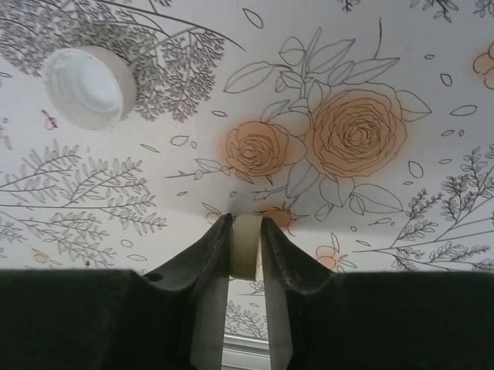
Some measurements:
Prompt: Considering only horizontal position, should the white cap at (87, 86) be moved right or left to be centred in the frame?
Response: right

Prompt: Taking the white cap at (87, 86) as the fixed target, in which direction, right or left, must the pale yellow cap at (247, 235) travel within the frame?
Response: left

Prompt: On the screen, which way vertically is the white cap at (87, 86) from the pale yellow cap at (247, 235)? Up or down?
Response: up

